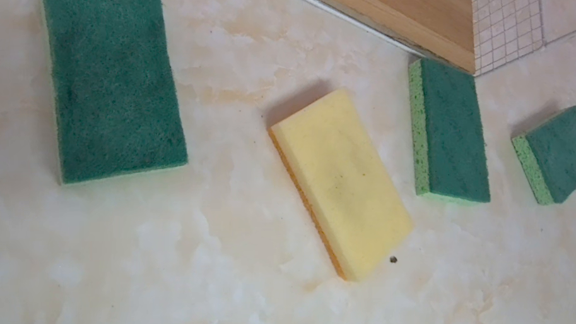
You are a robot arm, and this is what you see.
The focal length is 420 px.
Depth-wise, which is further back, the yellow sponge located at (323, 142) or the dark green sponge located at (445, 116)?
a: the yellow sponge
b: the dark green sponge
b: the dark green sponge
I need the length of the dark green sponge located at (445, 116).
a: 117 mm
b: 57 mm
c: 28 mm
a: 117 mm
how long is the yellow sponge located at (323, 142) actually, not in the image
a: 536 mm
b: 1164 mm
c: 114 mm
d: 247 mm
c: 114 mm
